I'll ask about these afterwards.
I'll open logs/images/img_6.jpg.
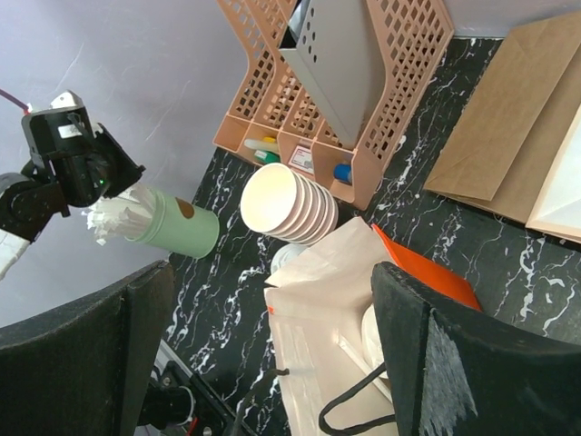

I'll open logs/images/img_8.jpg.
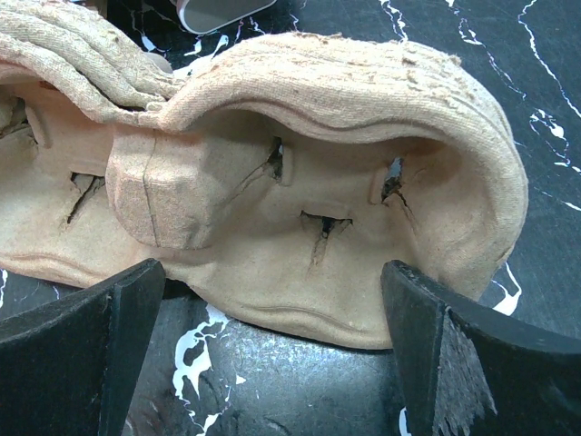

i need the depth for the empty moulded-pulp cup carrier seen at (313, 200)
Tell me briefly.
The camera is separated from the empty moulded-pulp cup carrier seen at (313, 200) by 141 millimetres.

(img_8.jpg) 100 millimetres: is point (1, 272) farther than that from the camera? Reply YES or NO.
YES

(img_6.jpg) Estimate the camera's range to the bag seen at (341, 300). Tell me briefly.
Measured from the camera, the bag seen at (341, 300) is 413 millimetres away.

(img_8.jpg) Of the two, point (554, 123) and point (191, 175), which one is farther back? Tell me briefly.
Out of point (554, 123) and point (191, 175), the one further from the camera is point (554, 123).

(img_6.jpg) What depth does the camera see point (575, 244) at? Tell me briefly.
Point (575, 244) lies at roughly 442 millimetres from the camera.

